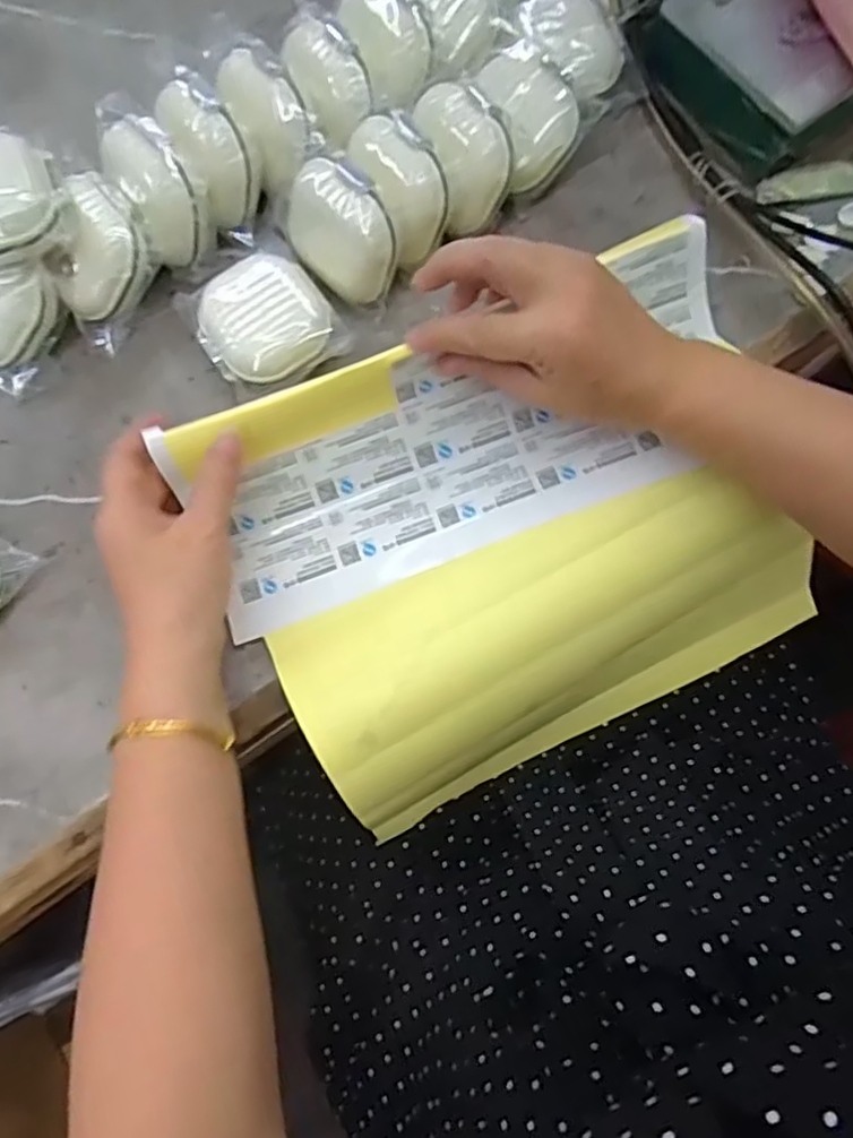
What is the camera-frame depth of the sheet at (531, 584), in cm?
42.4
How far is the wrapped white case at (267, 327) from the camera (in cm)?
43.7
